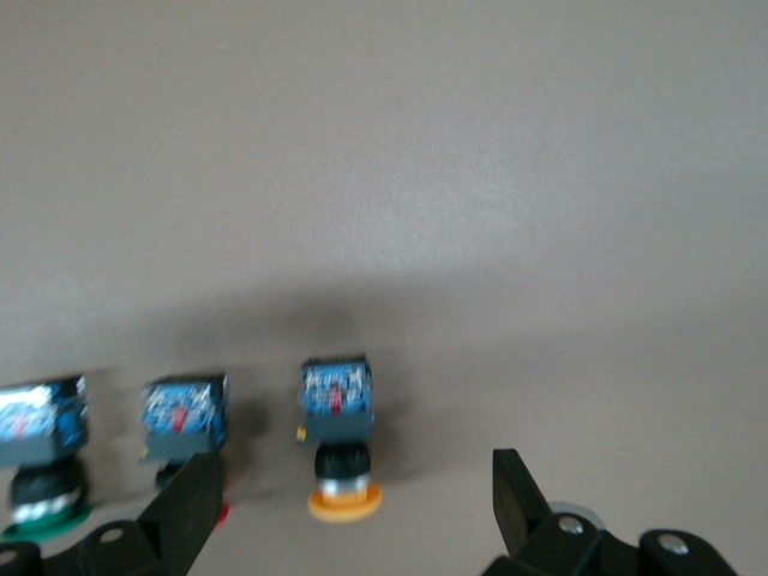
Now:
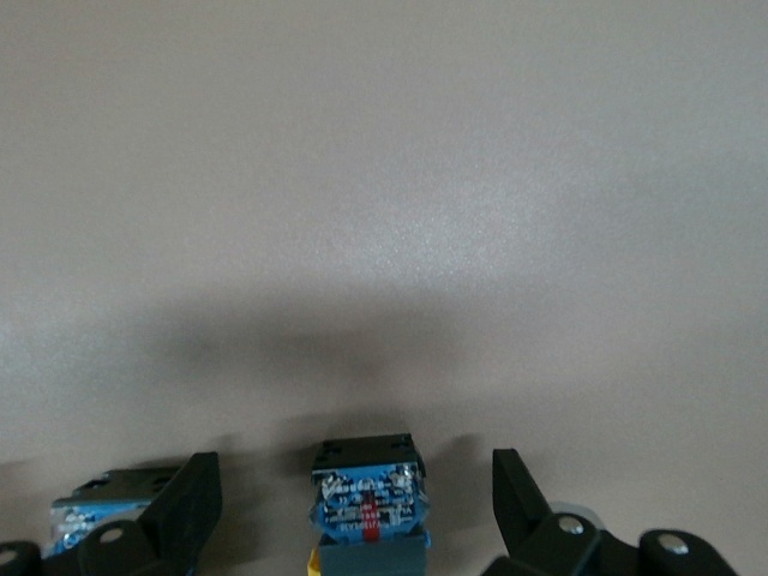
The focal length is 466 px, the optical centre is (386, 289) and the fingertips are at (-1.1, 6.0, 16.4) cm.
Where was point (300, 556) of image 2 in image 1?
[292, 430]
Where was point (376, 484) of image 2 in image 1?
[339, 378]
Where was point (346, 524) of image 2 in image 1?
[320, 402]
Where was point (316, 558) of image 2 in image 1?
[303, 424]
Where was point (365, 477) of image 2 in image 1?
[333, 373]
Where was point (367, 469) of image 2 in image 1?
[335, 368]
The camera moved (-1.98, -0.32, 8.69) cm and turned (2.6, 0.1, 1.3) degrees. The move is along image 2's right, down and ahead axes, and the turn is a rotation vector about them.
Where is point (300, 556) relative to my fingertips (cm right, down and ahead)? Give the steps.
Same point in image 1: (292, 430)
Lens distortion: small
Without the rotation = (292, 430) rotated by (-2.6, -0.1, -1.3) degrees = (293, 456)
Parallax in y = 456 - 556 = -100 px
Pixels from centre = 456 - 289 = 167 px
Depth = (focal length × move down - pixels from centre × move ahead) / parallax = (466 × (-0.32) - 167 × 8.69) / (-100) = (-149.12 - 1451.23) / (-100) = -1600.35 / (-100) = 16.0 cm
Right of the camera = (x - centre x) × depth / focal length = (300 - 386) × 16.0 / 466 = -3.0 cm
Down from the camera = (y - centre y) × depth / focal length = (556 - 289) × 16.0 / 466 = 9.2 cm
Offset = (right, down, depth) - fingertips = (-3.0, 9.2, 16.0) - (-1.1, 6.0, 16.4) = (-1.9, 3.2, -0.4) cm
Between the fingers? no
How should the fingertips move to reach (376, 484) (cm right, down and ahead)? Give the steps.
Same point in image 1: (339, 378)
Lens distortion: small
Without the rotation = (339, 378) rotated by (-2.6, -0.1, -1.3) degrees = (340, 401)
Parallax in y = 401 - 484 = -83 px
Pixels from centre = 401 - 289 = 112 px
Depth = (focal length × move down - pixels from centre × move ahead) / parallax = (466 × (-0.32) - 112 × 8.69) / (-83) = (-149.12 - 973.28) / (-83) = -1122.4 / (-83) = 13.5 cm
Right of the camera = (x - centre x) × depth / focal length = (376 - 386) × 13.5 / 466 = -0.3 cm
Down from the camera = (y - centre y) × depth / focal length = (484 - 289) × 13.5 / 466 = 5.6 cm
Offset = (right, down, depth) - fingertips = (-0.3, 5.6, 13.5) - (-1.1, 6.0, 16.4) = (0.8, -0.4, -2.9) cm
Between the fingers? maybe
